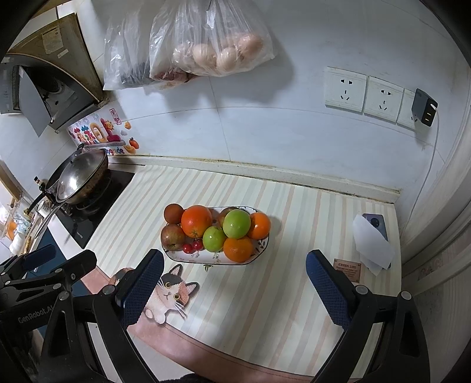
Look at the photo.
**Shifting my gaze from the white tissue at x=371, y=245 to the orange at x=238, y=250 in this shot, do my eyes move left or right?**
Left

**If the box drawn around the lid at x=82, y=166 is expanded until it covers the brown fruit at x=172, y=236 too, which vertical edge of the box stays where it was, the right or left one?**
Left

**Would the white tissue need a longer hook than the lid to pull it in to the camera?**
No

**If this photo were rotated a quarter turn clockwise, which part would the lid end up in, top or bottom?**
Top

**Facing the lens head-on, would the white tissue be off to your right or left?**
Left

